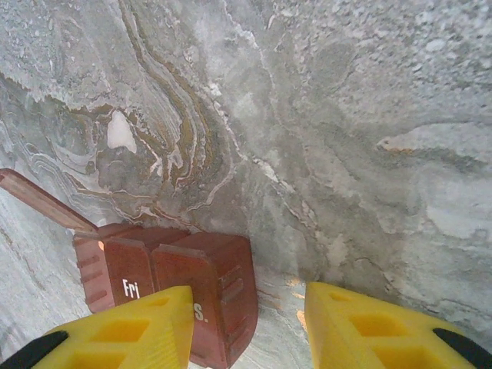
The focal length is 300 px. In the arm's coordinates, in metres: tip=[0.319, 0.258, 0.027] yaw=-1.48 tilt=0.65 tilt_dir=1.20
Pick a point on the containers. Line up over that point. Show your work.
Containers: at (177, 280)
Going straight down, the gripper lands at: (270, 281)
Offset right in the image ≈ -0.022 m
Offset up in the image ≈ 0.004 m
Image right, in the arm's axes = (cos(yaw), sin(yaw)) = (cos(-1.48), sin(-1.48)) = (0.091, -0.996)
Image up, in the arm's axes = (-sin(yaw), cos(yaw)) = (0.996, 0.091)
Move = offset right · image right + offset up · image up = -0.022 · (0.091, -0.996) + 0.004 · (0.996, 0.091) = (0.002, 0.022) m
Goal = tip + move = (0.319, 0.258) + (0.002, 0.022) = (0.321, 0.280) m
Distance to move = √(0.002² + 0.022²) = 0.022 m
Lined up before the move (within 0.02 m)? 0.022 ≥ 0.02, so no
